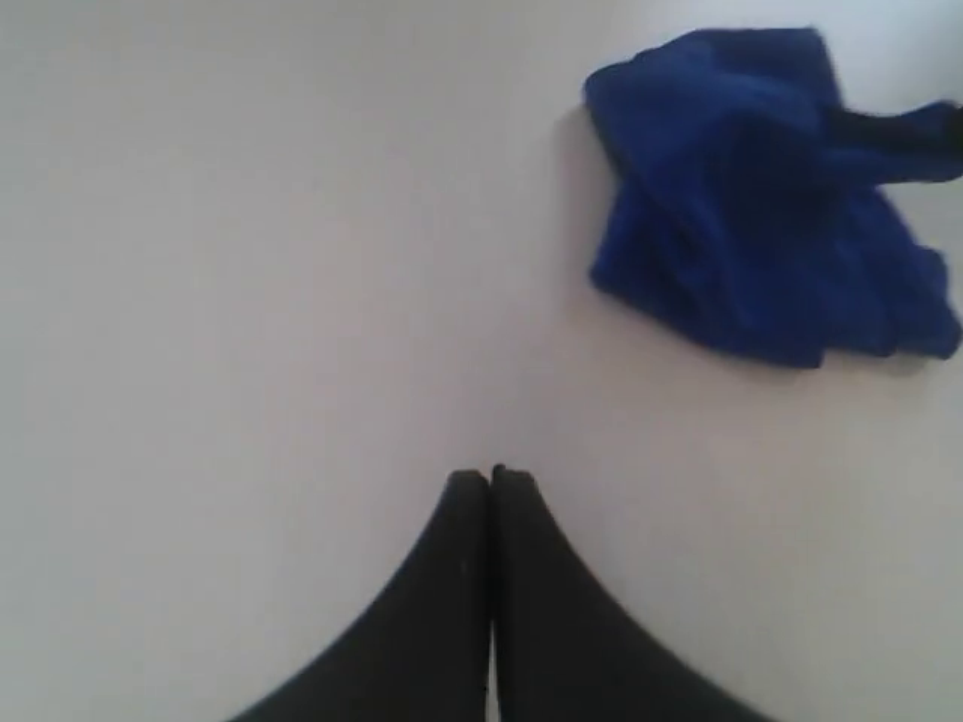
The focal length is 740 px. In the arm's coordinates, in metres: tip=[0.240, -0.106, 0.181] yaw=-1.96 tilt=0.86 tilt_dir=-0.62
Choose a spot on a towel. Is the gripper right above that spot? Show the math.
Towel: at (768, 197)
Where the gripper would land: (354, 629)
Offset right in the picture ~ 0.206 m
Offset up in the picture ~ 0.225 m
Picture right, in the arm's axes = (cos(yaw), sin(yaw)) = (cos(-1.96), sin(-1.96)) = (-0.379, -0.925)
Picture up, in the arm's axes = (-sin(yaw), cos(yaw)) = (0.925, -0.379)
Move = offset right * picture right + offset up * picture up = 0.206 * (-0.379, -0.925) + 0.225 * (0.925, -0.379) = (0.130, -0.276) m
Target = tip + move = (0.240, -0.106) + (0.130, -0.276) = (0.370, -0.382) m
Length of the move = sqrt(0.130**2 + (-0.276)**2) = 0.305 m
Lined up (within 0.02 m)? 0.305 >= 0.02, so no
